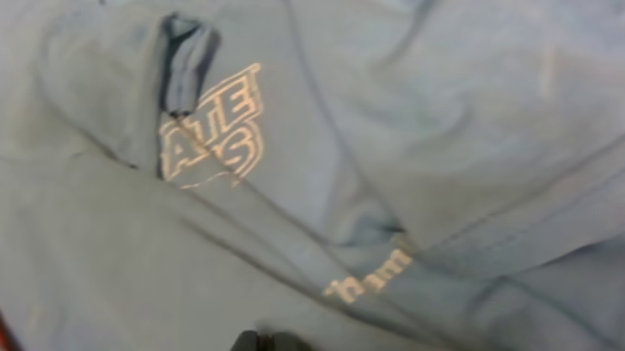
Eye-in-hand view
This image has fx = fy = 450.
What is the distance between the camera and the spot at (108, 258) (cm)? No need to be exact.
13 centimeters.
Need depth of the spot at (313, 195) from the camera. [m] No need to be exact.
0.13 meters.
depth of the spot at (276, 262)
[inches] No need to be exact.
5 inches.
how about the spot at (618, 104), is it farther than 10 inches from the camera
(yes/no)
No.
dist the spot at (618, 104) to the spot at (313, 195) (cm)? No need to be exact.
8 centimeters.
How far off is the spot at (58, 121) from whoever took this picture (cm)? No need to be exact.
15 centimeters.
